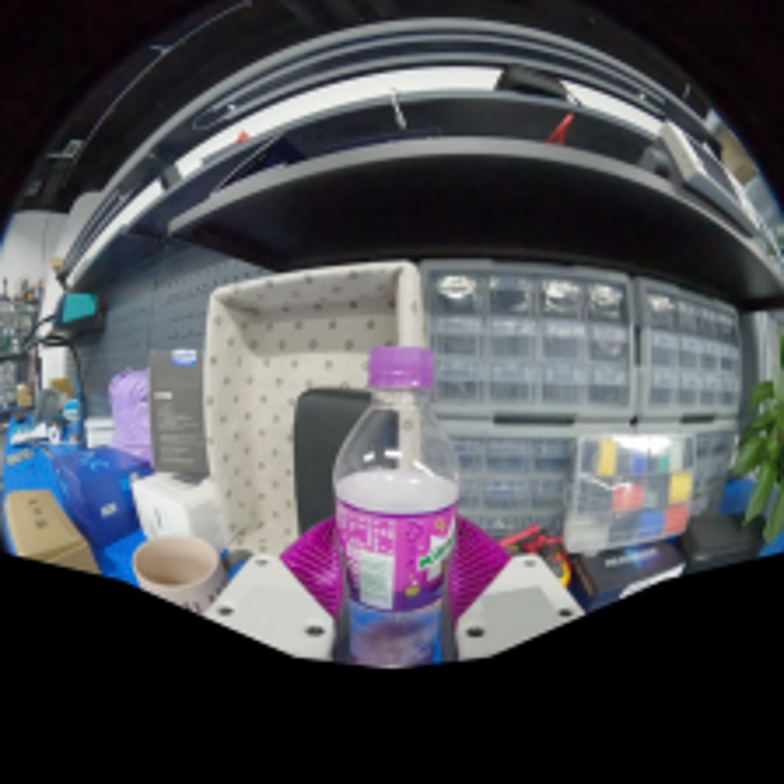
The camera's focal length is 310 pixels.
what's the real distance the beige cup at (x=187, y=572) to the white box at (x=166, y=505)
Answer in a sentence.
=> In the real scene, the beige cup at (x=187, y=572) and the white box at (x=166, y=505) are separated by 10.8 cm, point to point.
